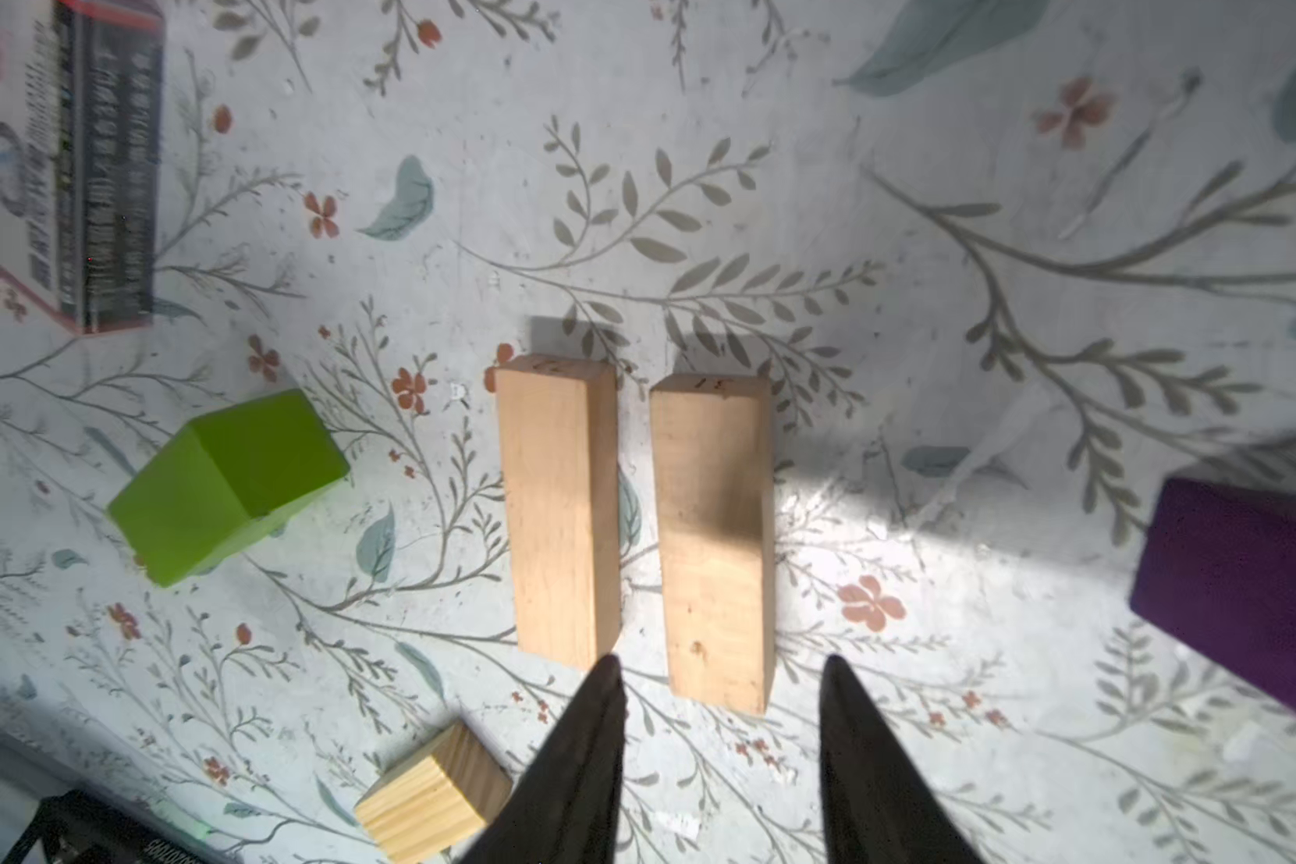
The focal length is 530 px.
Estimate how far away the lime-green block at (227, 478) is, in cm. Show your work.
Real size: about 6.6 cm
Edges: (127, 540), (320, 421)
Size in pixels = sqrt((320 - 127)^2 + (540 - 421)^2) = 227 px
Depth = focal length * real size / size in pixels = 530 * 6.6 / 227 = 15.4 cm
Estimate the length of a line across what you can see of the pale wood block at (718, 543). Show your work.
Real size: about 2.6 cm
Edges: (659, 545), (773, 542)
Size in pixels = sqrt((773 - 659)^2 + (545 - 542)^2) = 114 px
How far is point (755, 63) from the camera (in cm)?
10.3
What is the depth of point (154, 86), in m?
0.148
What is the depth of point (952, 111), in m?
0.095
